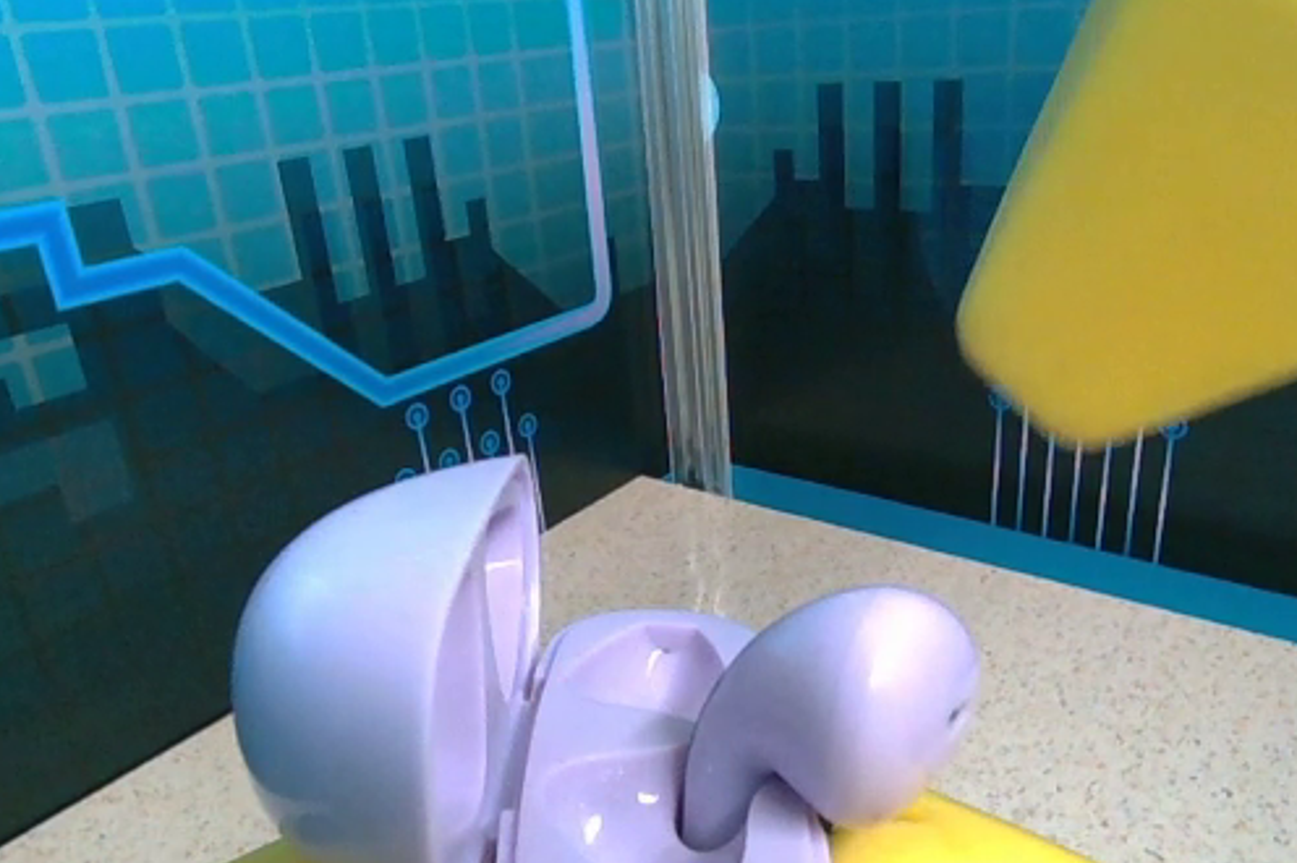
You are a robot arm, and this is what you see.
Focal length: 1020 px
**Question:** need width of the earbud
**Answer:** 1.9 centimetres

**Question:** I want to know how far the earbud is from the camera.
**Answer:** 6.0 centimetres

**Question:** Please report the distance between the lens and the lid.
**Answer:** 5.6 centimetres

